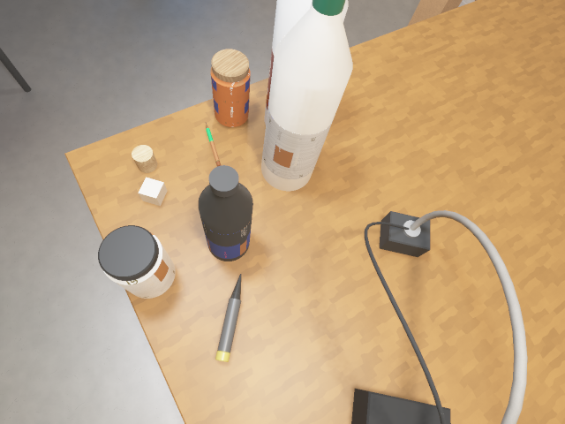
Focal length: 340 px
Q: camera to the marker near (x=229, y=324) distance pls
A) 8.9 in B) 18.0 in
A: B) 18.0 in
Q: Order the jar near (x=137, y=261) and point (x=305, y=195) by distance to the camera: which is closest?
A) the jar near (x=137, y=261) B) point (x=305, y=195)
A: A) the jar near (x=137, y=261)
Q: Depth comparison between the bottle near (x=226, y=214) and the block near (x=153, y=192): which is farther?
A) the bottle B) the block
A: B) the block
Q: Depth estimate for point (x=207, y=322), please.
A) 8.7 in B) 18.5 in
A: B) 18.5 in
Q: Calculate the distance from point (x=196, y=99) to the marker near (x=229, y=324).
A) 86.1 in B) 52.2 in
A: B) 52.2 in
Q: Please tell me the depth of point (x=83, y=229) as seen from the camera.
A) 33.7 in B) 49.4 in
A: B) 49.4 in
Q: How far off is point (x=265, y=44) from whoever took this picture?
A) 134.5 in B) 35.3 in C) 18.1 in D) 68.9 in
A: D) 68.9 in
